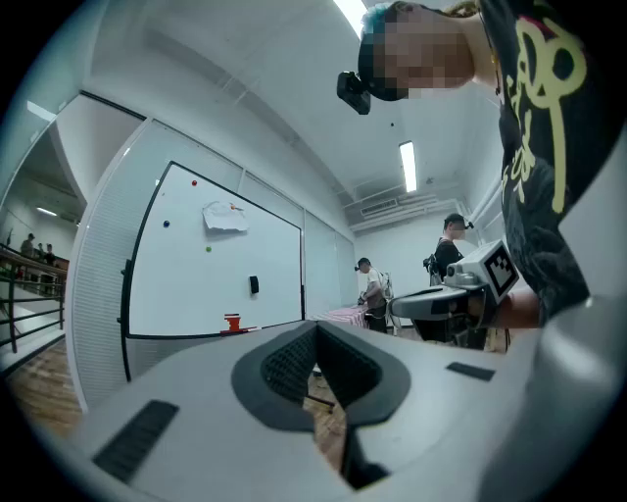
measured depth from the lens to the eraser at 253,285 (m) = 0.834
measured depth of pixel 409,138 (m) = 1.961
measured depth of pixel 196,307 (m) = 0.551
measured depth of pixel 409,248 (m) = 3.374
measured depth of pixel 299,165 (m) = 2.437
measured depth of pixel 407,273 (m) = 3.301
